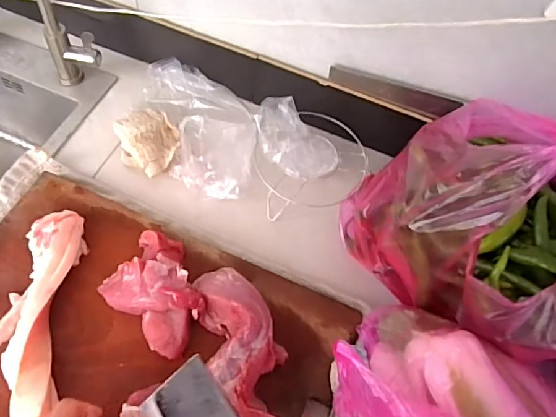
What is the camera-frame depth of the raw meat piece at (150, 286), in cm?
53.2
